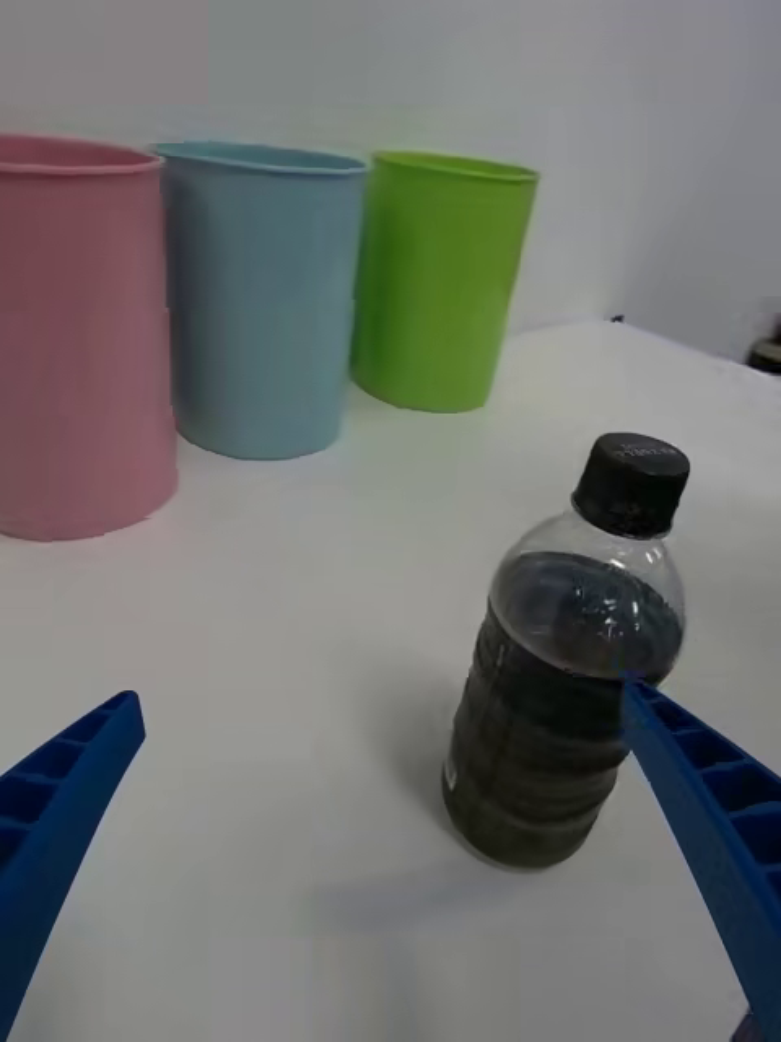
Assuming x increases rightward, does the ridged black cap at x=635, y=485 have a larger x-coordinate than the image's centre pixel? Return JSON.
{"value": "yes"}

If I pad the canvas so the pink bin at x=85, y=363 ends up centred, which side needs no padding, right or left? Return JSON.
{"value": "right"}

